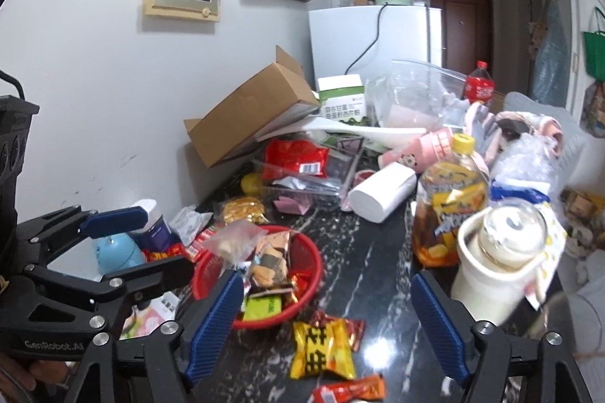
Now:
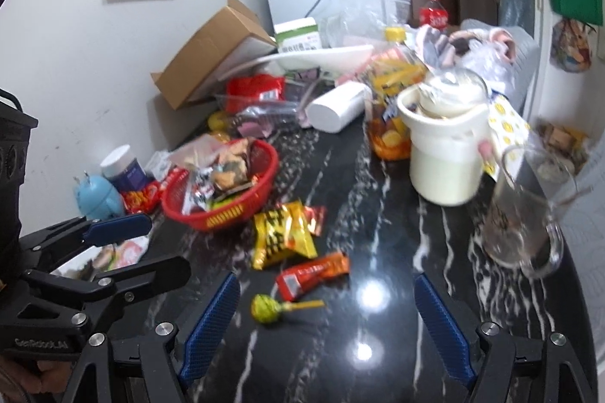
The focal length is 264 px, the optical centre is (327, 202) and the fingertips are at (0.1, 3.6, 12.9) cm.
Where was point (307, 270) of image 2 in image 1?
[344, 389]
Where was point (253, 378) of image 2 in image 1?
out of view
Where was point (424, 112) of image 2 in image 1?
[483, 251]
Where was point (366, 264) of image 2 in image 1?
[399, 385]
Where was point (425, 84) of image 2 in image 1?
[490, 223]
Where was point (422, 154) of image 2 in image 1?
[471, 288]
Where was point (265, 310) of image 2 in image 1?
out of view
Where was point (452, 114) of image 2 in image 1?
[512, 263]
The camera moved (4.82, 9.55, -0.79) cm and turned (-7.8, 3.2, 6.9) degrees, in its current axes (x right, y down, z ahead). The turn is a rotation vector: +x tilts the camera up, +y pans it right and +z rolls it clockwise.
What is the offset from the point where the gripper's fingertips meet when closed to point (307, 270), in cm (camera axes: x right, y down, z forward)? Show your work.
Match in image 1: (344, 389)
Lens distortion: too large to triangulate
Depth by eye ~ 26.3 cm
Right of the camera ~ -2.1 cm
Down from the camera ~ 6.9 cm
From the fingertips = (right, down, depth) - fingertips = (-2.1, 6.9, 26.3) - (0.1, 3.6, 12.9) = (-2.2, 3.3, 13.4) cm
Is that point where the fingertips would close? no
